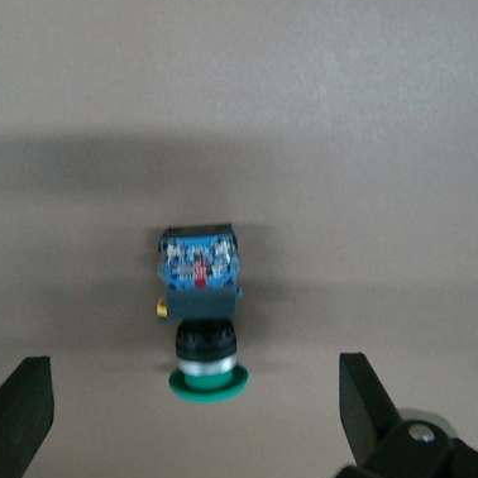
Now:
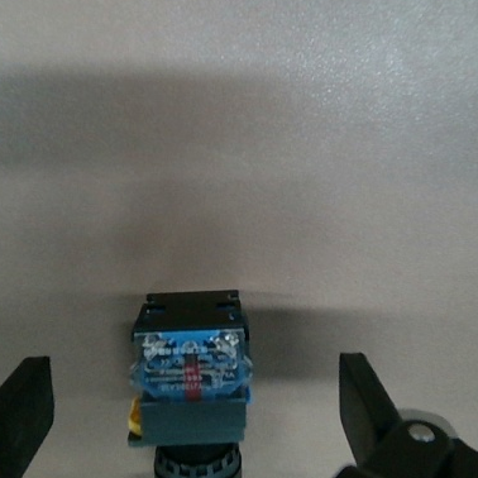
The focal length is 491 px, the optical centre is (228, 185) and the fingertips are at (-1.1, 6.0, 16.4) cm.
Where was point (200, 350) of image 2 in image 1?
[204, 251]
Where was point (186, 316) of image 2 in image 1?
[195, 232]
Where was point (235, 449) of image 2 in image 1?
[231, 328]
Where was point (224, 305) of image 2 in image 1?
[221, 228]
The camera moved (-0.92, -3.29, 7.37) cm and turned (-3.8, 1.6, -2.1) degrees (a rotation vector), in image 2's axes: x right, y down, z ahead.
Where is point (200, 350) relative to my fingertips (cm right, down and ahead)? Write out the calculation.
In image 1: (204, 251)
Lens distortion: small
With the camera's turn undone = (204, 251) rotated by (3.8, -1.6, 2.1) degrees = (189, 217)
Shift in y = 217 - 350 = -133 px
Pixels from centre = 217 - 185 = 32 px
Depth = (focal length · move down - pixels from centre · move ahead) / shift = (491 · (-3.29) - 32 · 7.37) / (-133) = (-1615.39 - 235.84) / (-133) = -1851.23 / (-133) = 13.9 cm
Right of the camera = (x - centre x) · depth / focal length = (200 - 228) · 13.9 / 491 = -0.8 cm
Down from the camera = (y - centre y) · depth / focal length = (350 - 185) · 13.9 / 491 = 4.7 cm
Offset = (right, down, depth) - fingertips = (-0.8, 4.7, 13.9) - (-1.1, 6.0, 16.4) = (0.3, -1.3, -2.5) cm
Would closing now pinch that exact spot? maybe
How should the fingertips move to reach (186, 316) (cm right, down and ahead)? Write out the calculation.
In image 1: (195, 232)
Lens distortion: small
With the camera's turn undone = (195, 232) rotated by (3.8, -1.6, 2.1) degrees = (180, 198)
Shift in y = 198 - 316 = -118 px
Pixels from centre = 198 - 185 = 13 px
Depth = (focal length · move down - pixels from centre · move ahead) / shift = (491 · (-3.29) - 13 · 7.37) / (-118) = (-1615.39 - 95.81) / (-118) = -1711.2 / (-118) = 14.5 cm
Right of the camera = (x - centre x) · depth / focal length = (186 - 228) · 14.5 / 491 = -1.2 cm
Down from the camera = (y - centre y) · depth / focal length = (316 - 185) · 14.5 / 491 = 3.9 cm
Offset = (right, down, depth) - fingertips = (-1.2, 3.9, 14.5) - (-1.1, 6.0, 16.4) = (-0.1, -2.1, -1.9) cm
Would closing now pinch that exact spot? no
